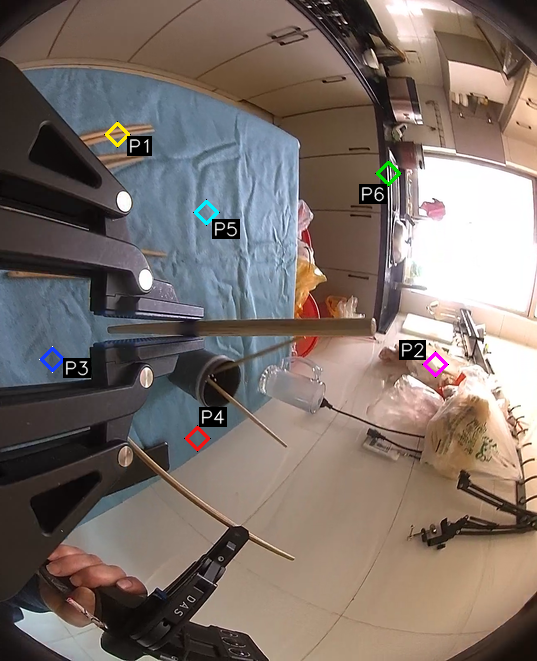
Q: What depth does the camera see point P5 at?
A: 0.376 m
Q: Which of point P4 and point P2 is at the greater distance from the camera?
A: point P2
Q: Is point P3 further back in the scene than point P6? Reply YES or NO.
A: NO
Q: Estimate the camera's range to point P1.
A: 0.213 m
